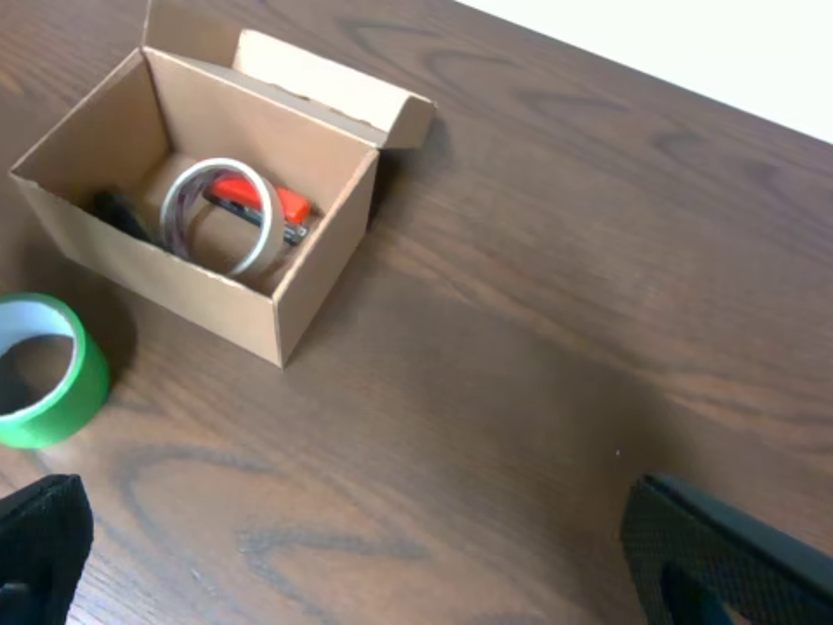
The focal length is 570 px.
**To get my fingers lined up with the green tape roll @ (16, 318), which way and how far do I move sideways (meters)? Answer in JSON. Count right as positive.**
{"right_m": -0.224}

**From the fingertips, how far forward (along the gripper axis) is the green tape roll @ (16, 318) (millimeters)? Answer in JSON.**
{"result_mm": 261}

